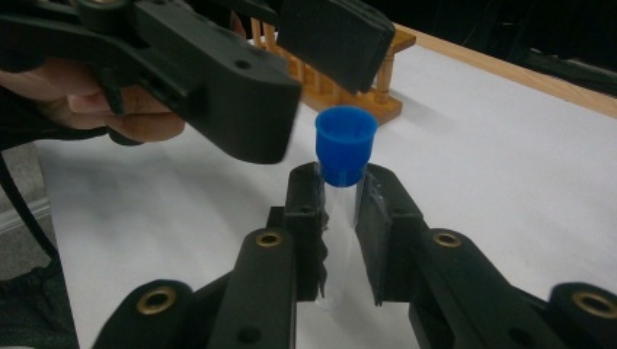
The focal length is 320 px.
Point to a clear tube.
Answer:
(338,240)

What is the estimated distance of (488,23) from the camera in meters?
1.34

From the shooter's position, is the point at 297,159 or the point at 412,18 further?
the point at 412,18

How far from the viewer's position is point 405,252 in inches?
2.97

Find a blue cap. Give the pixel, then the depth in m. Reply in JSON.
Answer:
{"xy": [345, 144], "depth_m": 0.070}

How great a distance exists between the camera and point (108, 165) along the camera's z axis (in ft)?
0.97

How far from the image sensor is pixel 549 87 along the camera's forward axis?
0.42 meters

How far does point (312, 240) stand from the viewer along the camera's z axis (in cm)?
7.5

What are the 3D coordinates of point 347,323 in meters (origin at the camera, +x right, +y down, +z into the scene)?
(0.024, 0.089, 0.189)

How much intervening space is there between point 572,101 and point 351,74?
17.24 inches

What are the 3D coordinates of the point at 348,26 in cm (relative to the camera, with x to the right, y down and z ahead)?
(1.3, -4.7, 10.0)

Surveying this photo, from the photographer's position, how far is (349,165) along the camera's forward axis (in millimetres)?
75

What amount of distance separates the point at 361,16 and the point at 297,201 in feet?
0.20

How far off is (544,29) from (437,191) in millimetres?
2051

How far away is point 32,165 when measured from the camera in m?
1.24

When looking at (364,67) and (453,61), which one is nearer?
(364,67)

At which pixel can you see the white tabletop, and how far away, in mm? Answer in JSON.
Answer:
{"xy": [494, 159], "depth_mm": 293}

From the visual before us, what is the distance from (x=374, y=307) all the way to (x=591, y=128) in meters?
0.31

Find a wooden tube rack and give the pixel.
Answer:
(374,108)

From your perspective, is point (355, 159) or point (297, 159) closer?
point (355, 159)

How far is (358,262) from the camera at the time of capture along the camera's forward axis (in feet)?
0.72
